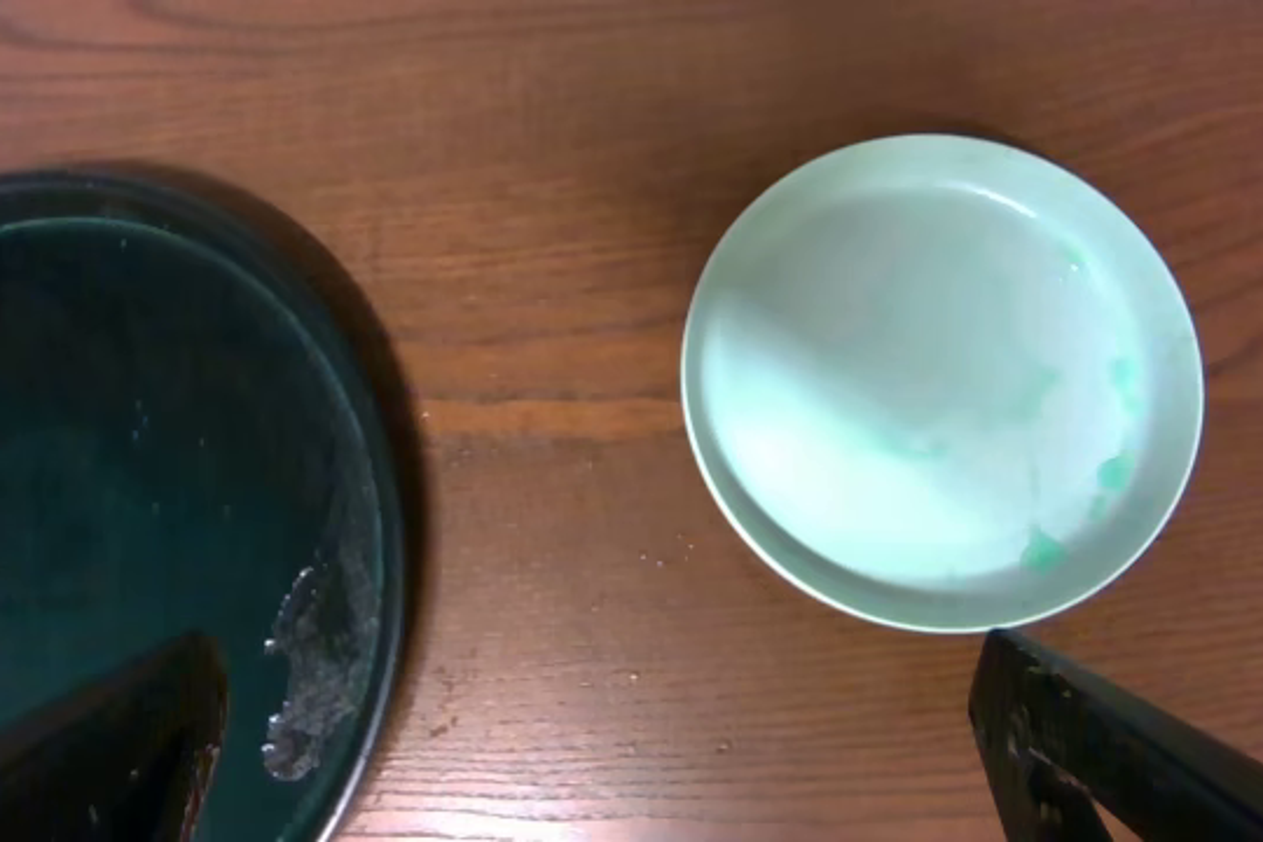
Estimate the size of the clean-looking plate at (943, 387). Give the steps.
Real size ≈ 18.9 cm
Edges: (684, 383), (1201, 383)
Size in the image = 1201 − 684 = 517 px
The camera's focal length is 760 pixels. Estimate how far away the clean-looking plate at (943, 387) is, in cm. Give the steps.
Depth = focal length × real size ÷ size in the image = 760 × 18.9 ÷ 517 = 27.8 cm
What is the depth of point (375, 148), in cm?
34.5
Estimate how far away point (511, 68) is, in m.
0.345
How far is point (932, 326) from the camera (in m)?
0.303
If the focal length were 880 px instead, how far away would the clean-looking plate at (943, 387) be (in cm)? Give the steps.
Depth = focal length × real size ÷ size in the image = 880 × 18.9 ÷ 517 = 32.2 cm
